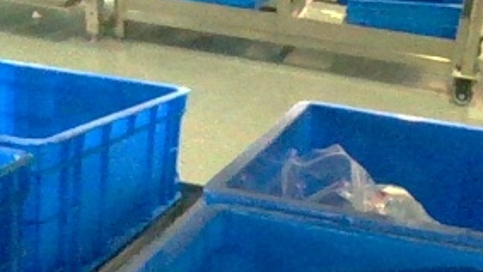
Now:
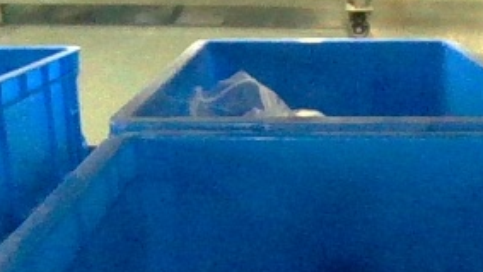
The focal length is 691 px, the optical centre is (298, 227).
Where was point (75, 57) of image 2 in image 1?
[184, 99]
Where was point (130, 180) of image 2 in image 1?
[213, 251]
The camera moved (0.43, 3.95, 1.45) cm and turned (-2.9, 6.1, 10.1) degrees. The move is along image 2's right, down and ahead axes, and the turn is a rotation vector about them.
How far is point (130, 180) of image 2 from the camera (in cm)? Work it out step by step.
Same point in image 1: (213, 251)
Lens distortion: small
Corrected for the turn = (213, 251) rotated by (2.9, -6.1, -10.1) degrees = (140, 238)
Parallax in y = 238 - 180 = 58 px
Pixels from centre = 238 - 227 = 11 px
Depth = (focal length * move down - pixels from centre * move ahead) / parallax = (691 * 3.95 - 11 * 1.45) / 58 = (2729.45 - 15.95) / 58 = 2713.5 / 58 = 46.8 cm
